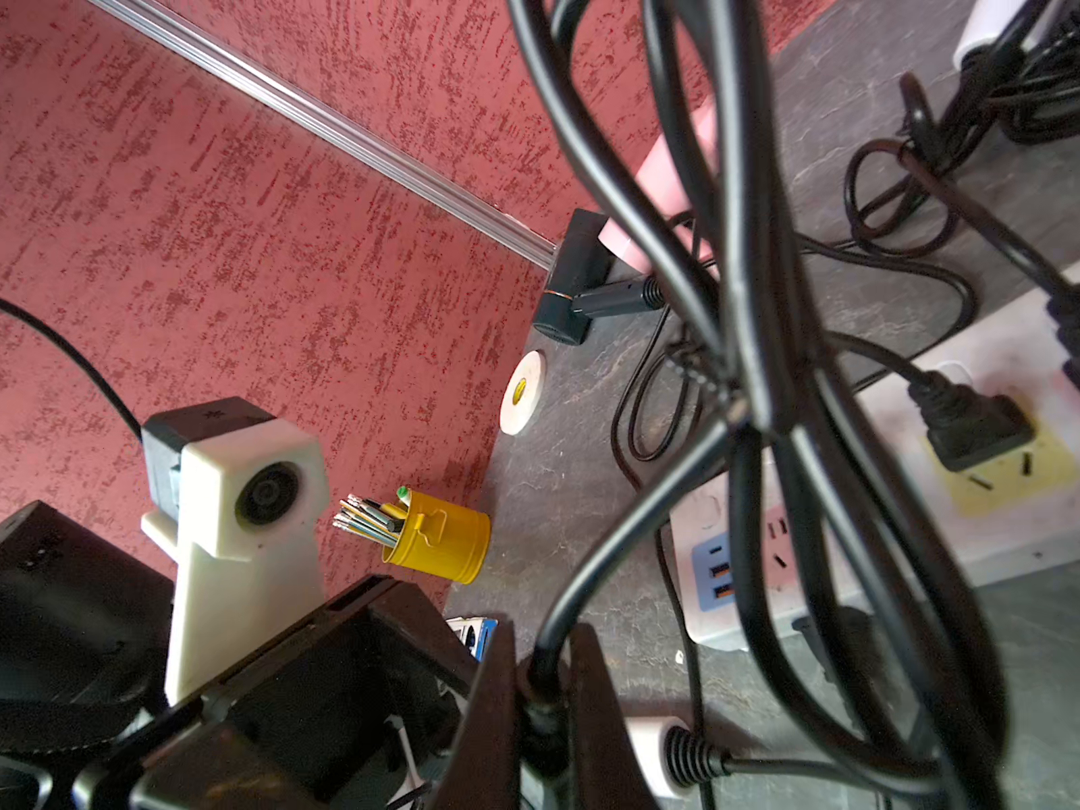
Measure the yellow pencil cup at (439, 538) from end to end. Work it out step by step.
Actual size: about 11.1 cm
Edges: (403, 527), (485, 554)
Size in the image = sqrt((485 - 403)^2 + (554 - 527)^2) = 86 px
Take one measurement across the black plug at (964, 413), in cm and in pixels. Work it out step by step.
Actual size: about 2.9 cm
Edges: (928, 429), (1005, 395)
Size in the image = sqrt((1005 - 928)^2 + (429 - 395)^2) = 84 px
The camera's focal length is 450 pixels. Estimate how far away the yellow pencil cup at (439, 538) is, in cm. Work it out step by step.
Depth = focal length * actual size / size in the image = 450 * 11.1 / 86 = 58.1 cm
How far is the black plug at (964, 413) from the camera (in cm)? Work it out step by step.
Depth = focal length * actual size / size in the image = 450 * 2.9 / 84 = 15.5 cm
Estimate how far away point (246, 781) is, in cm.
11.4
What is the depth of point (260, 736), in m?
0.135
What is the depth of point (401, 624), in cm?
16.5
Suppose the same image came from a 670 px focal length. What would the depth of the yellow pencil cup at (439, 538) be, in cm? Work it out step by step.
Depth = focal length * actual size / size in the image = 670 * 11.1 / 86 = 86.5 cm
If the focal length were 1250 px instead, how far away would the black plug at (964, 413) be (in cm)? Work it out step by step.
Depth = focal length * actual size / size in the image = 1250 * 2.9 / 84 = 43.2 cm
